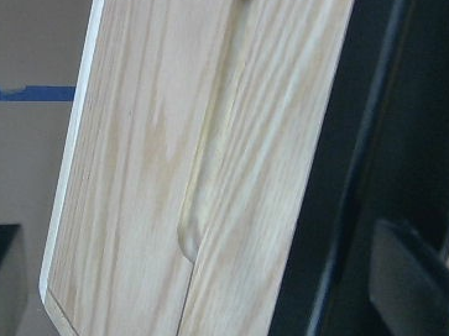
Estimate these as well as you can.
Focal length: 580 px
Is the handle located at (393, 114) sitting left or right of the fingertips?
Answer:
Right, I think.
